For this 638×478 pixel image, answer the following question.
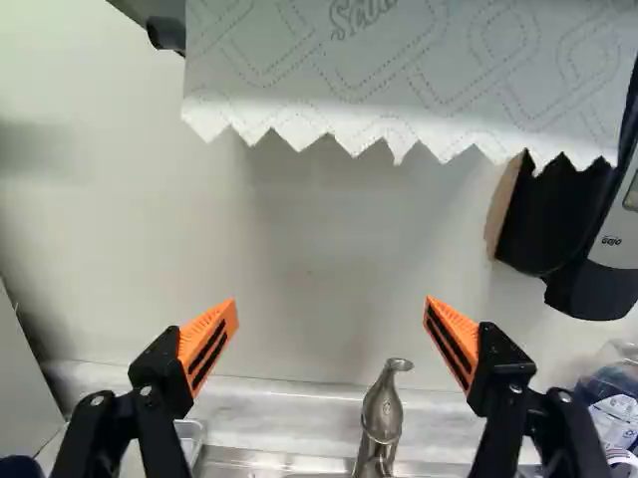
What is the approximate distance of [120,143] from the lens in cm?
29.0

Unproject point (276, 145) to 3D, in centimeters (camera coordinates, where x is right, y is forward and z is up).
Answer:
(-6.1, 28.4, 12.2)

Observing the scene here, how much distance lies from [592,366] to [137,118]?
75.4 centimetres

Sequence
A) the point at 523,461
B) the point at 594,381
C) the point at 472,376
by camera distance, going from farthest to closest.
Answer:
the point at 523,461 → the point at 594,381 → the point at 472,376

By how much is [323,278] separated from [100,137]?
1.088ft

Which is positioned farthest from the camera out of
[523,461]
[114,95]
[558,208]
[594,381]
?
[523,461]

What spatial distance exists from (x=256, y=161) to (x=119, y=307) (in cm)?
31.9

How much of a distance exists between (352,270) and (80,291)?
1.374 feet

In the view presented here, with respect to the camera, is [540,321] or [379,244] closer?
[379,244]

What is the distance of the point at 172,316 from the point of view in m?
0.369

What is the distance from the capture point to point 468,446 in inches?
15.64

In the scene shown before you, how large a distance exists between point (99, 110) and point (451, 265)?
19.04 inches

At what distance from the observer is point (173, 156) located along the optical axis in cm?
29.2

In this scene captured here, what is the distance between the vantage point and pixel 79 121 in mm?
283

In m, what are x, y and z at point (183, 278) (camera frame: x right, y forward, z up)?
(-0.210, 0.347, -0.044)

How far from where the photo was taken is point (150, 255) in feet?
1.107

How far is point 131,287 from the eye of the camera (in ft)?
1.165

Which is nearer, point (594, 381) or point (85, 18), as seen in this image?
point (85, 18)

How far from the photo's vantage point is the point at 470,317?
352 mm

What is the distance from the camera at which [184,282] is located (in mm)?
349

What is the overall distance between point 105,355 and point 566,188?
2.243 ft

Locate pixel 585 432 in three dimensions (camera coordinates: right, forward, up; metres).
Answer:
(0.097, 0.084, -0.069)
